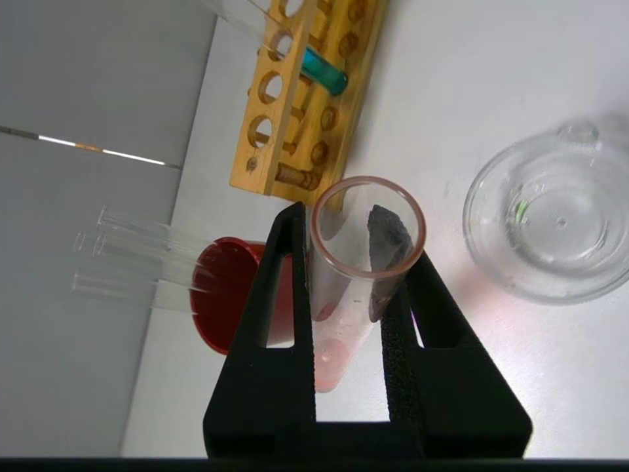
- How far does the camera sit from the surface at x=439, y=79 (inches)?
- I'd estimate 11.9 in.
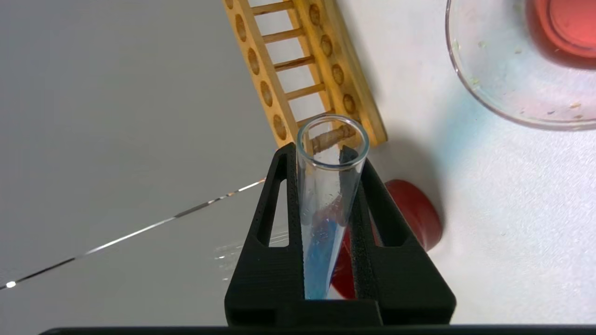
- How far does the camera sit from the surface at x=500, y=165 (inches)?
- I'd estimate 7.3 in.
